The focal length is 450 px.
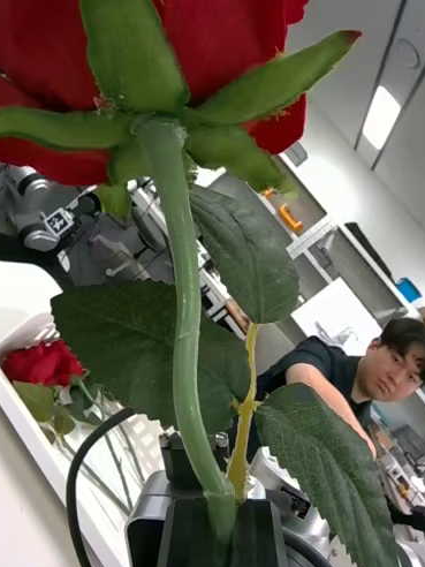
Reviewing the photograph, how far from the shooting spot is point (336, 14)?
12.502 ft

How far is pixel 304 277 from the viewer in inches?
214.83

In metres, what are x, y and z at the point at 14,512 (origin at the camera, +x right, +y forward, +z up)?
(-0.222, 0.508, -0.257)

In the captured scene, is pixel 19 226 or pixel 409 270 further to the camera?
pixel 409 270

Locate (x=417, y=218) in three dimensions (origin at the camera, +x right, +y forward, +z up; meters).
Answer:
(2.451, 5.311, 0.781)

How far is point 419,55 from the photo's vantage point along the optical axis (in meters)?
3.185

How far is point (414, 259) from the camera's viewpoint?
17.413 ft

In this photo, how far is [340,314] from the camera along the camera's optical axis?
111.26 inches

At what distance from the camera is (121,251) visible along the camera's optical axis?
3.628 meters

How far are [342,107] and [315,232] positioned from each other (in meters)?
1.446

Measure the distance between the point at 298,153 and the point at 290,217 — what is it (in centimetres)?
80.5

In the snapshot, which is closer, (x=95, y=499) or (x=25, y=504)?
(x=25, y=504)

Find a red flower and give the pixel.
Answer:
(126, 22)

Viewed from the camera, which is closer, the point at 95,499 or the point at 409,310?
the point at 95,499

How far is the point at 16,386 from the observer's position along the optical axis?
1.926 feet

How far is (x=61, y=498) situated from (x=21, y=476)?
5.6cm

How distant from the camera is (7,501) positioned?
509 mm

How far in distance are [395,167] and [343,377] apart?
4.332 metres
